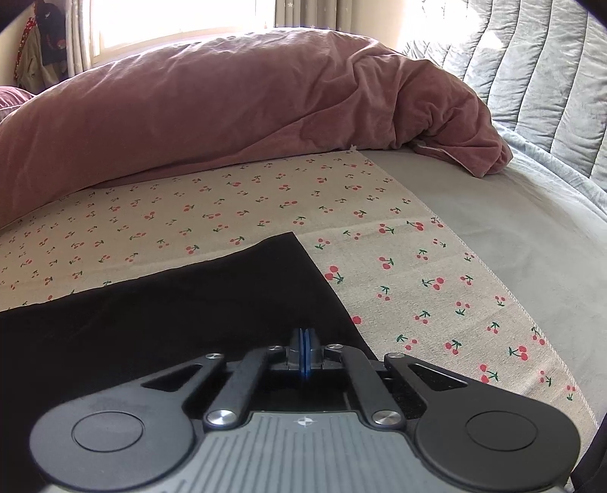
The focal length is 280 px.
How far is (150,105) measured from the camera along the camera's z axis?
10.74 inches

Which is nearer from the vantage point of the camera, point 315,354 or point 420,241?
point 315,354

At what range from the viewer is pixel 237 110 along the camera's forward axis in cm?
32.4

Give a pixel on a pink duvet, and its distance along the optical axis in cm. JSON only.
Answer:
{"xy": [227, 106], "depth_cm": 31.6}

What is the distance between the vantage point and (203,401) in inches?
2.46

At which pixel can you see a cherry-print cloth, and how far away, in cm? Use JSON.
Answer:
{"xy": [417, 265], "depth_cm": 21.0}

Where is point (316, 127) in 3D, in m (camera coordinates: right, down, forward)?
(0.012, -0.196, 0.369)

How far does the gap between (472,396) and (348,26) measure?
236.3cm

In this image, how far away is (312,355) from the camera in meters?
0.10

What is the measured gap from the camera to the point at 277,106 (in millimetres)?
343

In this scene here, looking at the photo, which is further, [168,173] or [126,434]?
[168,173]

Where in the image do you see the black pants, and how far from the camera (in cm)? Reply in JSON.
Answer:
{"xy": [189, 303], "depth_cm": 17.6}

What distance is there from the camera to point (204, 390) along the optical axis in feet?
0.21

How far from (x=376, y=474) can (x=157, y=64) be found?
0.45 m

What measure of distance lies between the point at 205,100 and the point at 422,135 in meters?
0.36

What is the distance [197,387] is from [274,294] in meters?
0.12

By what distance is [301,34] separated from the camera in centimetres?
37.2

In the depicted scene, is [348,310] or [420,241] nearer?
[348,310]

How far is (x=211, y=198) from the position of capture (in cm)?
29.0

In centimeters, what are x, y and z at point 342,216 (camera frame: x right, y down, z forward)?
(3.2, -4.6, 25.8)

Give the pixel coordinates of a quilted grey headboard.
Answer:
[531,76]
